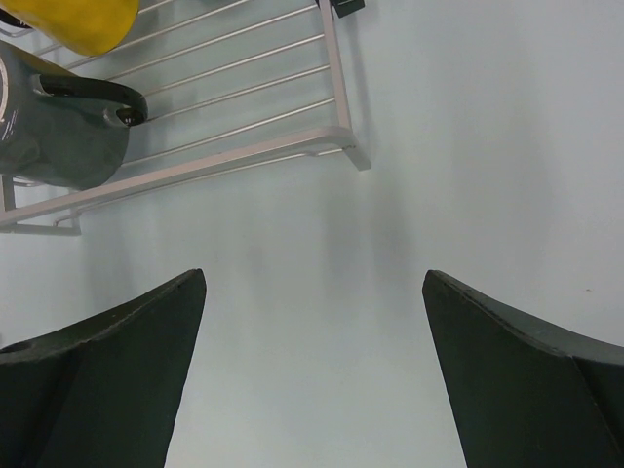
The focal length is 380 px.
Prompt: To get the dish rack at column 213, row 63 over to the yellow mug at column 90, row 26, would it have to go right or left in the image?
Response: left

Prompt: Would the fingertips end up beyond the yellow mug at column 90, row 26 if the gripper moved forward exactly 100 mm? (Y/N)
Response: N

